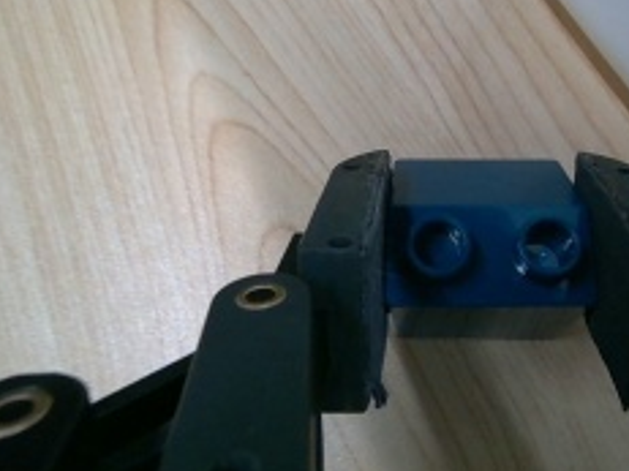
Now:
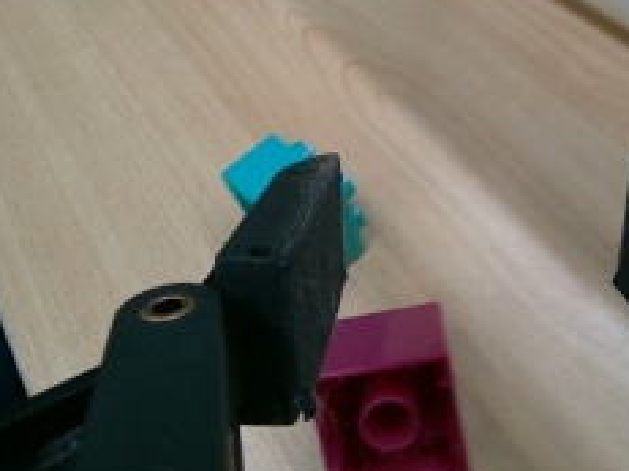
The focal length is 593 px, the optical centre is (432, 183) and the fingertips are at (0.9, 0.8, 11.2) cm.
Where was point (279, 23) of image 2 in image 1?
[175, 98]
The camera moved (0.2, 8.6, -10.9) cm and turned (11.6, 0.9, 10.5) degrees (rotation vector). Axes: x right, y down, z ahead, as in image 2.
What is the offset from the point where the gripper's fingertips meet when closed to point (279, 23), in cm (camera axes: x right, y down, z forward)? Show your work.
Match in image 1: (175, 98)
Lens distortion: small
Corrected for the turn = (175, 98) rotated by (-11.6, -0.9, -10.5) degrees = (164, 267)
Disparity in y = 267 − 23 = 244 px
Pixels from centre = 267 − 183 = 84 px
Depth = (focal length × move down − pixels from centre × move ahead) / disparity = (593 × 8.6 − 84 × (-10.9)) / 244 = (5099.8 − (-915.6)) / 244 = 6015.4 / 244 = 24.7 cm
Right of the camera = (x − centre x) × depth / focal length = (279 − 432) × 24.7 / 593 = -6.4 cm
Down from the camera = (y − centre y) × depth / focal length = (23 − 183) × 24.7 / 593 = -6.7 cm
Offset = (right, down, depth) − fingertips = (-6.4, -6.7, 24.7) − (0.9, 0.8, 11.2) = (-7.3, -7.5, 13.5) cm
Would closing now pinch that exact spot? no
